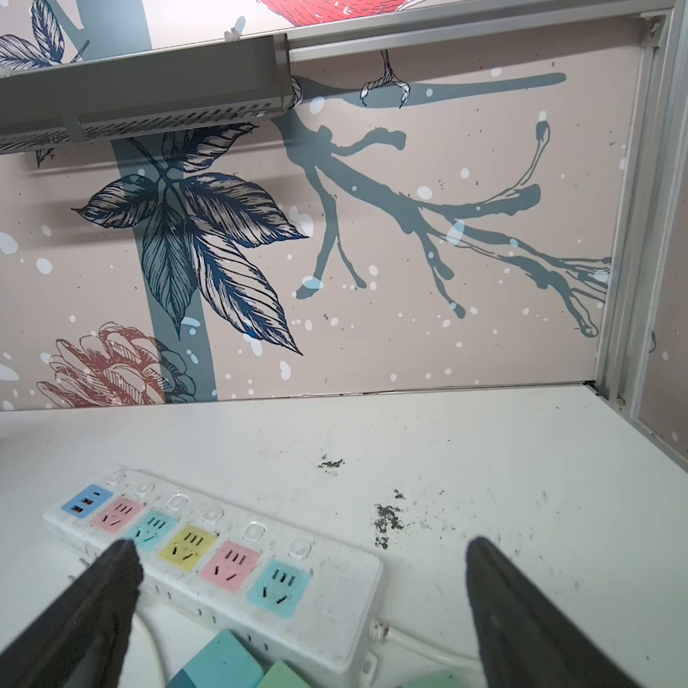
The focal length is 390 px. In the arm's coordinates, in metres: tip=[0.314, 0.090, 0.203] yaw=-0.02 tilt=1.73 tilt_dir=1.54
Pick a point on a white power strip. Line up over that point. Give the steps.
White power strip: pixel (216, 551)
Going straight down, the gripper lands: below the image
Offset right in the image ≈ -0.076 m
Offset up in the image ≈ 0.166 m
Image right, in the arm's axes = (cos(yaw), sin(yaw)) = (cos(-0.02), sin(-0.02)) = (1.000, -0.020)
Image up, in the arm's axes = (-sin(yaw), cos(yaw)) = (0.020, 1.000)
Move = offset right · image right + offset up · image up = -0.076 · (1.000, -0.020) + 0.166 · (0.020, 1.000) = (-0.073, 0.168) m
Goal = tip + move = (0.314, 0.090) + (-0.073, 0.168) = (0.241, 0.258) m
Distance to move = √((-0.073)² + 0.168²) = 0.183 m
Lined up before moving (within 0.02 m)? 0.183 ≥ 0.02, so no
